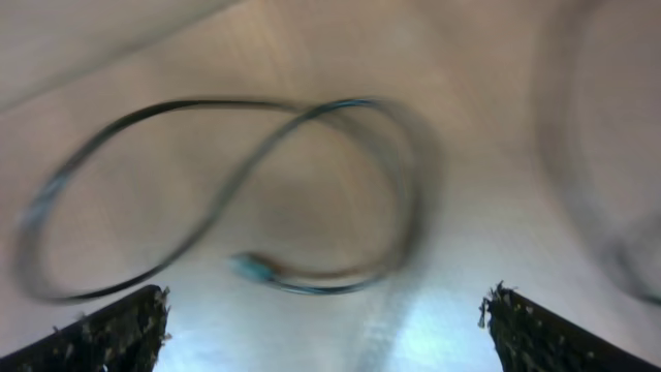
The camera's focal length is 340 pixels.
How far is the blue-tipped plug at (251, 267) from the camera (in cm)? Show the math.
Physical size ≈ 3.5 cm
Opposite edges: (231, 257), (273, 278)
Size in pixels = √((273 - 231)² + (278 - 257)²) = 47 px
Distance = focal length · physical size / size in pixels = 340 · 3.5 / 47 = 25.3 cm
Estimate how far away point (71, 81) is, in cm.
27.2
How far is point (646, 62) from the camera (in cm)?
24.7
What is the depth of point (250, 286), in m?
0.245
